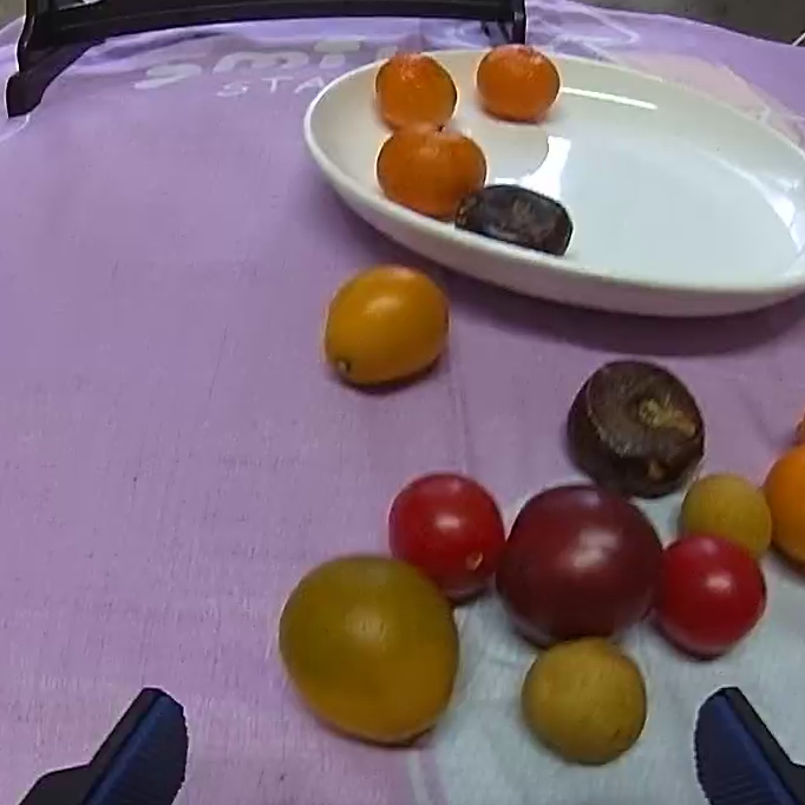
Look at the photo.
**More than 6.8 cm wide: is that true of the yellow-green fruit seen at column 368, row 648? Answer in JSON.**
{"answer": false}

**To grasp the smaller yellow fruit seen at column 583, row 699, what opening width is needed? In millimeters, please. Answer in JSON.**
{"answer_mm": 28}

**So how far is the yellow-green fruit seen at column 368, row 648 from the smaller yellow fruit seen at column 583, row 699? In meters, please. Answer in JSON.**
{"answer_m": 0.047}

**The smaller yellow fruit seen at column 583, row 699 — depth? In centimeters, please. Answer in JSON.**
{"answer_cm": 14.8}

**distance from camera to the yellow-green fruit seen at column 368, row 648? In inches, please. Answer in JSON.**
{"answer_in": 5.6}

